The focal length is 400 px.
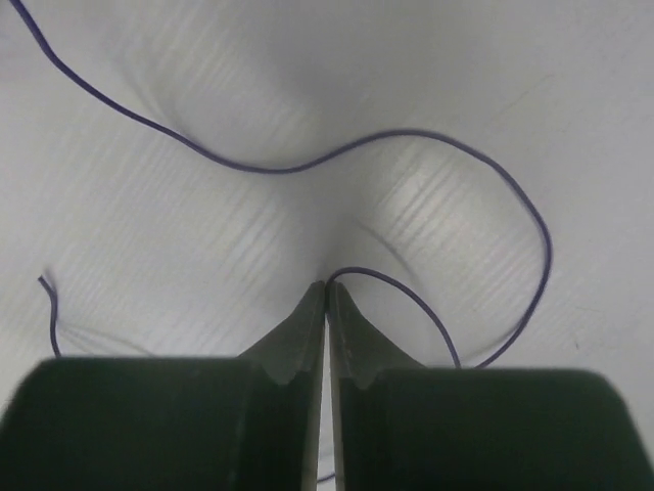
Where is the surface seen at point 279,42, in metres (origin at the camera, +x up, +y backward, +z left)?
(0.064, -0.122, 0.015)

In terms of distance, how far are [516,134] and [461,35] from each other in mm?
36

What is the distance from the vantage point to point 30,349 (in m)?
0.162

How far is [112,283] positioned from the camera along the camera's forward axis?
15.1 cm

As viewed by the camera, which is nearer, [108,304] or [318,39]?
[318,39]

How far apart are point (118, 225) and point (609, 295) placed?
7.25 inches

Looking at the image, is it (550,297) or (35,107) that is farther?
(550,297)

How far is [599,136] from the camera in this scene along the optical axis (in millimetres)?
130

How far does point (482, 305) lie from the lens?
15.2cm

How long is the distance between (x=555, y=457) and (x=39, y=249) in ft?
0.562

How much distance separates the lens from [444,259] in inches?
5.74

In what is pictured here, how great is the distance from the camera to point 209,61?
124 millimetres

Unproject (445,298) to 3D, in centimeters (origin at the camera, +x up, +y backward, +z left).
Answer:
(-1.8, -15.1, -4.4)

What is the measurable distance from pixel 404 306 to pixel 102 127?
12.3cm

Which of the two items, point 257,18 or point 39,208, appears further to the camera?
point 39,208

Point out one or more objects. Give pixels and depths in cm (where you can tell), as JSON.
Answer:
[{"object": "white table", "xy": [153, 235], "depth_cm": 14.4}, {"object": "single purple strand", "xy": [307, 164]}]

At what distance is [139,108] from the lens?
0.129m

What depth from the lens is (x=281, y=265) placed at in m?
0.147
